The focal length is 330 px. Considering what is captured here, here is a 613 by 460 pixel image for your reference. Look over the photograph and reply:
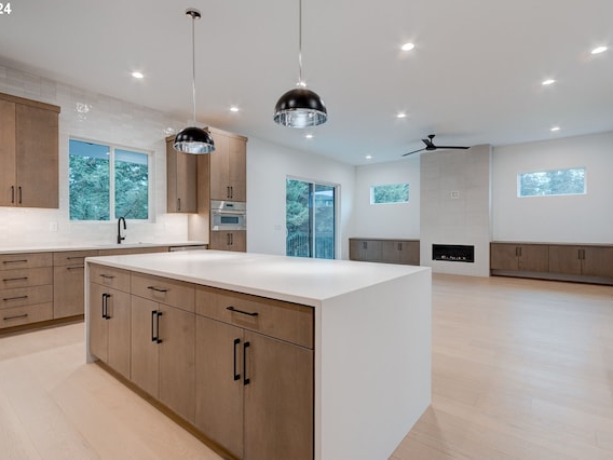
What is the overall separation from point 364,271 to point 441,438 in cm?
99

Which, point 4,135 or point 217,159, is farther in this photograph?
point 217,159

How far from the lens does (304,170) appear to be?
803 centimetres

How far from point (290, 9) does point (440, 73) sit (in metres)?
2.08

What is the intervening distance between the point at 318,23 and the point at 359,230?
7.47 m

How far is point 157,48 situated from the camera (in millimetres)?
3358

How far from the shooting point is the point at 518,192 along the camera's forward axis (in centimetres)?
741

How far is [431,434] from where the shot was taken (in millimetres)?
1847

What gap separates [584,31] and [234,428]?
4240mm

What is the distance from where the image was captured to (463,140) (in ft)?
23.4

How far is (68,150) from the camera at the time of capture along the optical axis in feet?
14.0

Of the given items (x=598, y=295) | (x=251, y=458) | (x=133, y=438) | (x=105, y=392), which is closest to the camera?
(x=251, y=458)

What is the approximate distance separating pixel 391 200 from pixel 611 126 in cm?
478

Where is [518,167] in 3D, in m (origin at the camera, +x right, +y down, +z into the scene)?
(4.70, -1.38, 7.36)

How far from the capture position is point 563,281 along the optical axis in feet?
22.6

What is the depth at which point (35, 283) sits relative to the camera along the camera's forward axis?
361 cm

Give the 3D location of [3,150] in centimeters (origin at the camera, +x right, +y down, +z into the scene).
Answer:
(-321, -84, 355)

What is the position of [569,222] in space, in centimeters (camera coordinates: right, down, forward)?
(540, -15, 682)

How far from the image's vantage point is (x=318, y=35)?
3111mm

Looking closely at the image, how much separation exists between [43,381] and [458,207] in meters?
7.88

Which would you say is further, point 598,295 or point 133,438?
point 598,295

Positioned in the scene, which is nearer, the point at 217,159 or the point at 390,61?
the point at 390,61

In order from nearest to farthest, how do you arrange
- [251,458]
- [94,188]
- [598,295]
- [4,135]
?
1. [251,458]
2. [4,135]
3. [94,188]
4. [598,295]
